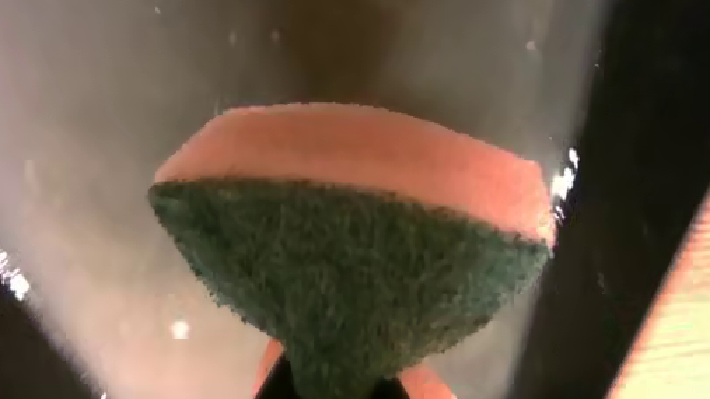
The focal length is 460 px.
The camera is separated from the spot at pixel (409, 101) by 0.12 meters.
The camera sees the spot at pixel (660, 137) at a depth of 0.11 meters.
Of the spot at pixel (174, 189) and the spot at pixel (707, 238), nearest the camera position is the spot at pixel (174, 189).
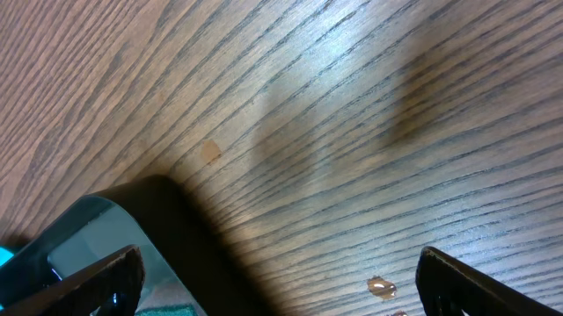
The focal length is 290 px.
The camera is separated from the spot at pixel (39, 262) by 0.24 meters.
The camera sees the spot at pixel (134, 33) at a depth of 0.15 meters.
Of the spot at pixel (38, 204) and the spot at pixel (556, 215), nearest the camera position is the spot at pixel (556, 215).
